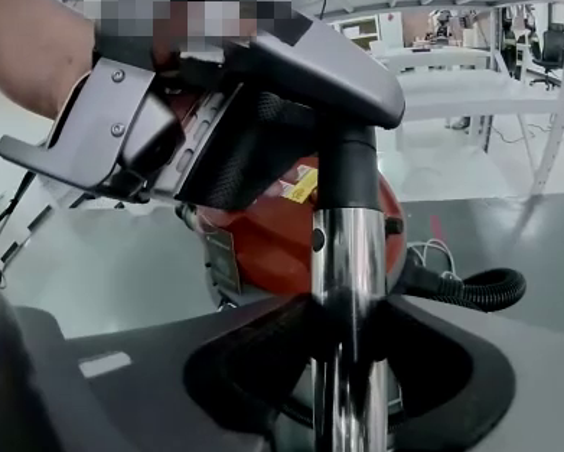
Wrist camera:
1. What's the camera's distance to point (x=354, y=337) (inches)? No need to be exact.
4
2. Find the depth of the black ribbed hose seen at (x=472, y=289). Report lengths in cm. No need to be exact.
23
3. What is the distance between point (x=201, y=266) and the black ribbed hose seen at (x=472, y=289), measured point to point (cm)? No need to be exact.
85
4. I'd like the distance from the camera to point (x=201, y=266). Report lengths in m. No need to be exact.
0.86
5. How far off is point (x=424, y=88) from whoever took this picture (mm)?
575
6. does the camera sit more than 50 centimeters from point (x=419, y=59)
yes
